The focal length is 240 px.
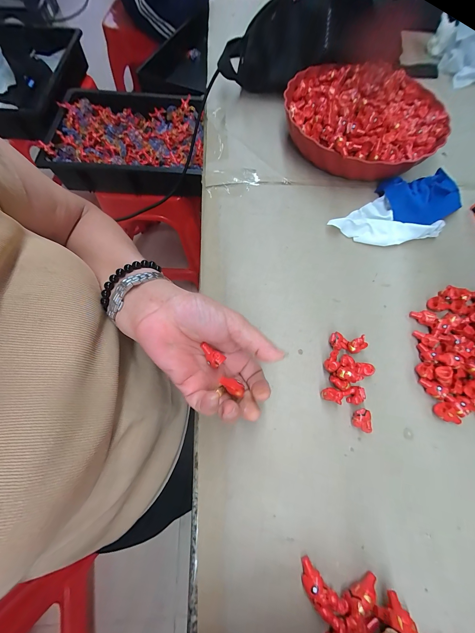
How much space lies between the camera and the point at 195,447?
0.245 m

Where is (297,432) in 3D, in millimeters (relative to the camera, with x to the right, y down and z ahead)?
(61, 118, 237)

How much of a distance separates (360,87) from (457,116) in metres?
0.419

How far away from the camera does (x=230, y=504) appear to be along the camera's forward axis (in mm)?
218

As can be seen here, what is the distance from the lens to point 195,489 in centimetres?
23.1

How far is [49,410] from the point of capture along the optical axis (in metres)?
0.180

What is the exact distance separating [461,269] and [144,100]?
2.993 feet

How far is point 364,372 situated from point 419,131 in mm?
364

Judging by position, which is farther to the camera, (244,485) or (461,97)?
(461,97)

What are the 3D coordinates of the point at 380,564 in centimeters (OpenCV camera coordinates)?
(12.6, 21.8, 20.1)

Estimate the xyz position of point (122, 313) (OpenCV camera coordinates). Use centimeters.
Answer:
(-9.7, -0.2, 20.2)

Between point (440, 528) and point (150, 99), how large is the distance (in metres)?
1.072

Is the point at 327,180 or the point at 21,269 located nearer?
the point at 21,269

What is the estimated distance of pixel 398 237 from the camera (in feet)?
1.029

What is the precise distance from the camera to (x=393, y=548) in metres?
0.205

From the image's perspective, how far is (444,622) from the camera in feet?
0.614

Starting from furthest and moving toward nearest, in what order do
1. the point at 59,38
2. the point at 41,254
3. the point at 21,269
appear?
the point at 59,38
the point at 41,254
the point at 21,269

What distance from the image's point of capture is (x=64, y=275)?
207mm

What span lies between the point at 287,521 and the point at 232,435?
0.087m

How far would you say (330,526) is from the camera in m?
0.209

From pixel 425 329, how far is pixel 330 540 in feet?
0.807

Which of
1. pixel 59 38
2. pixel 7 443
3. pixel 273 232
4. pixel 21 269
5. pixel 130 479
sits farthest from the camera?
pixel 59 38

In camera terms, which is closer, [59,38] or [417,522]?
[417,522]
